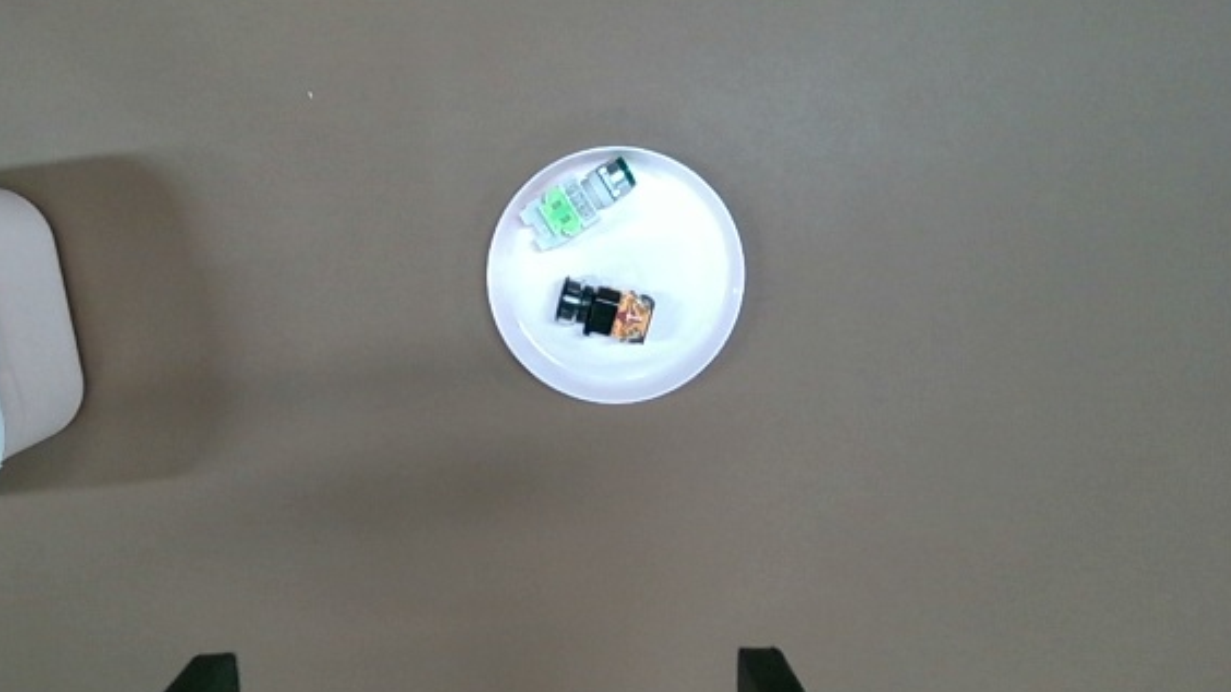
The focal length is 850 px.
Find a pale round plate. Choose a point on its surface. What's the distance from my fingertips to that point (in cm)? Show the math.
Where the fingertips would meet: at (488, 667), depth ≈ 16.4 cm
Pale round plate: at (666, 245), depth ≈ 61.1 cm
Ahead = object depth - fingertip depth = 61.1 - 16.4 = 44.7 cm
Right of the fingertips ≈ 9.9 cm
Down from the fingertips ≈ -14.2 cm
Total distance = √(ahead² + right² + down²) = √(44.7² + 9.9² + (-14.2)²) = 47.9 cm
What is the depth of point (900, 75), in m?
0.58
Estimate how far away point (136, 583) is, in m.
0.70
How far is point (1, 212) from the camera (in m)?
0.58
